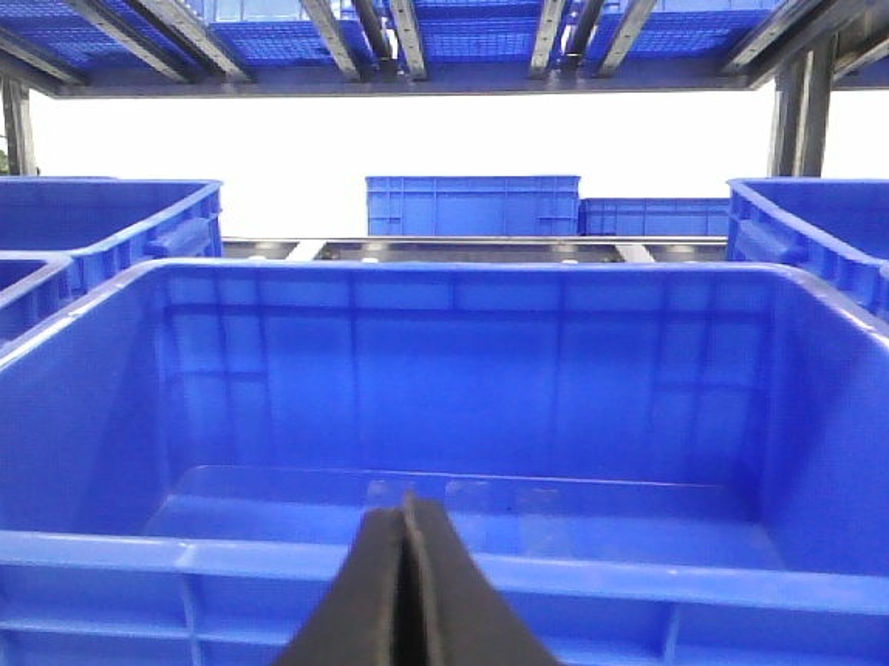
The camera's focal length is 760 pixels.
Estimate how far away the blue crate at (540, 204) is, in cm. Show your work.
Real size ≈ 41.7 cm
Opposite edges: (368, 206), (577, 206)
Size in pixels = 577 - 368 = 209 px
Distance from the camera = focal length × real size / size in pixels = 760 × 41.7 / 209 = 151.6 cm
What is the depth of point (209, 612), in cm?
23.0
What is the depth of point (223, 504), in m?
0.526
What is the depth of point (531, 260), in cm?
116.0
